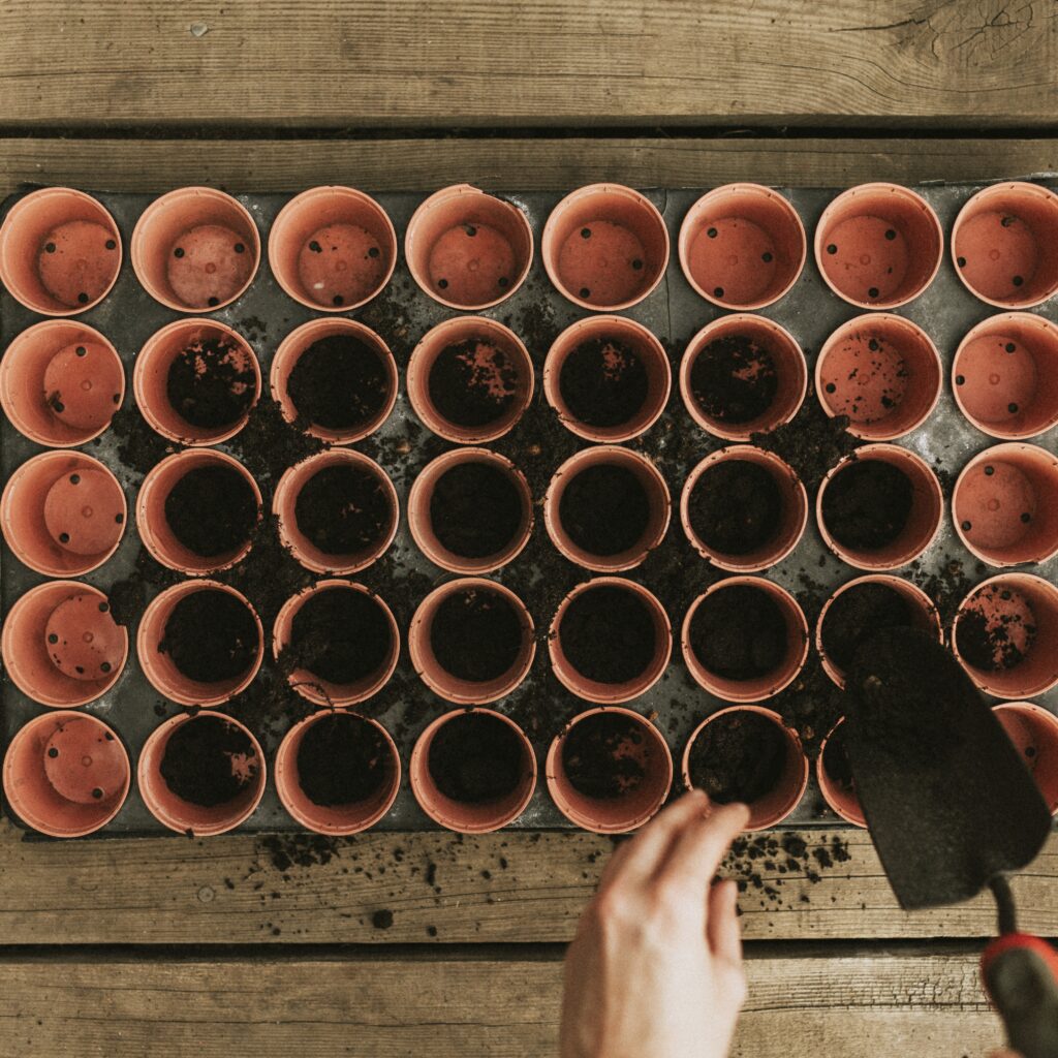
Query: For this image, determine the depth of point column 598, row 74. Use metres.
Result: ~0.575 m
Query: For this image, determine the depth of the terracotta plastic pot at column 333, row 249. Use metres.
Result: ~0.557 m
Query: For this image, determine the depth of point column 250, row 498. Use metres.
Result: ~0.538 m
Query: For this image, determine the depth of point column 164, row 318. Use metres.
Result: ~0.536 m
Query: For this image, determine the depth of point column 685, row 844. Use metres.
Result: ~0.402 m
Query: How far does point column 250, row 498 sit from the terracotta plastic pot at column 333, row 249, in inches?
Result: ~5.3 in
